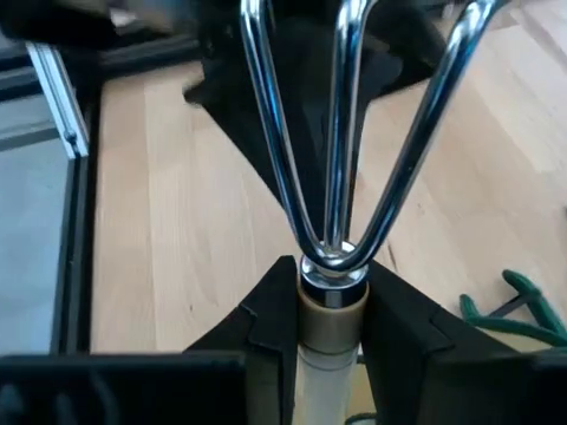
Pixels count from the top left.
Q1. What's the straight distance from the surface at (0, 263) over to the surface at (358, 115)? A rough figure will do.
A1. 152cm.

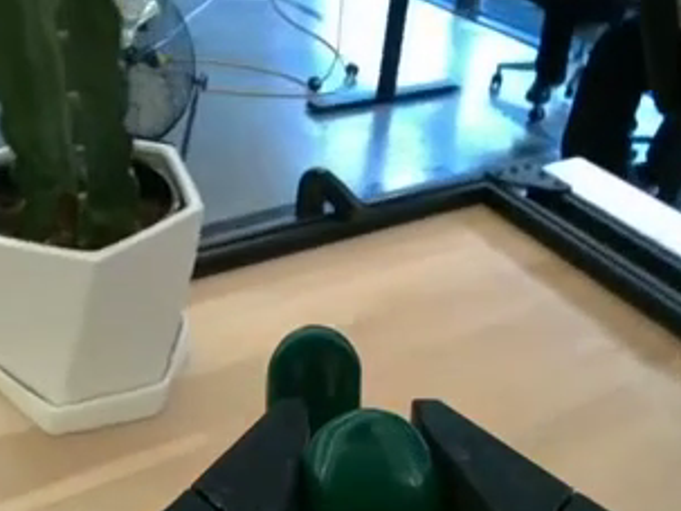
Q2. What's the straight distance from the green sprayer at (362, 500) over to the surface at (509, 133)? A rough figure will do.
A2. 315cm.

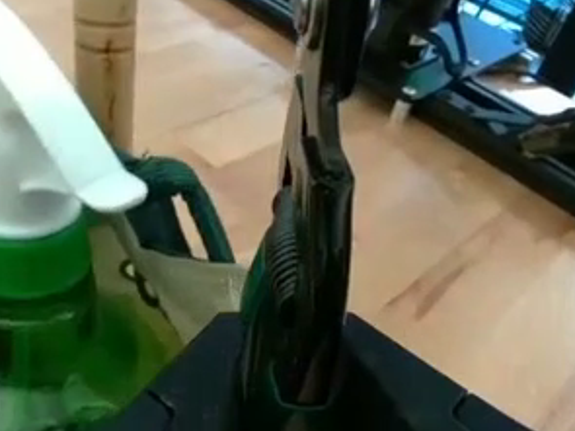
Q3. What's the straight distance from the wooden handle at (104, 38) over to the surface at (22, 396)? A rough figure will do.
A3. 10cm.

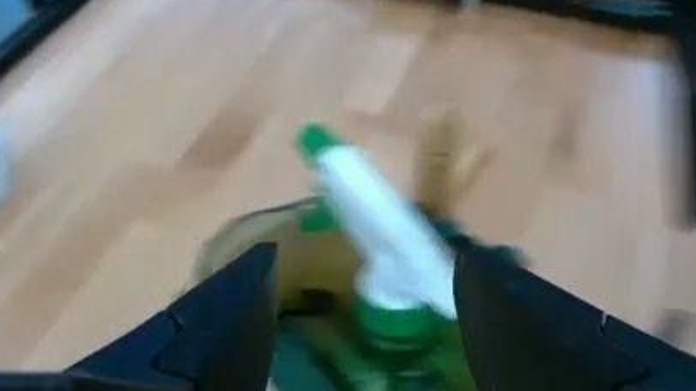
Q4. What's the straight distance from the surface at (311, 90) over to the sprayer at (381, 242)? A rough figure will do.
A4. 32cm.

